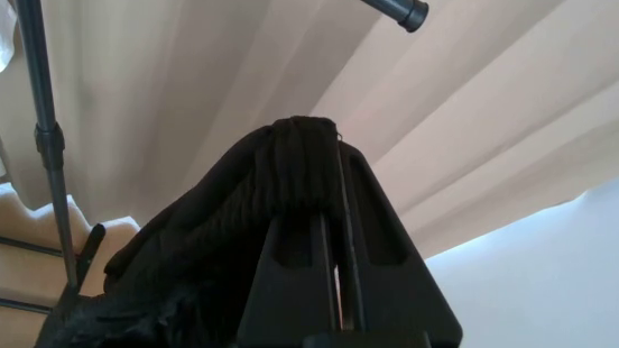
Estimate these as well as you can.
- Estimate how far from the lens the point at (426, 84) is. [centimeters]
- 50.9 centimeters.
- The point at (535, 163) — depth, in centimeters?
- 59.6 centimeters.
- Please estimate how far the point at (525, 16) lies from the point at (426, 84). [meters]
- 0.139 meters.
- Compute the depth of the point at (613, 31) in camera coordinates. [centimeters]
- 40.6 centimeters.
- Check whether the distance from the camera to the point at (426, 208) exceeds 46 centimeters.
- Yes.
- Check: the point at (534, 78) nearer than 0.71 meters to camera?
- Yes.
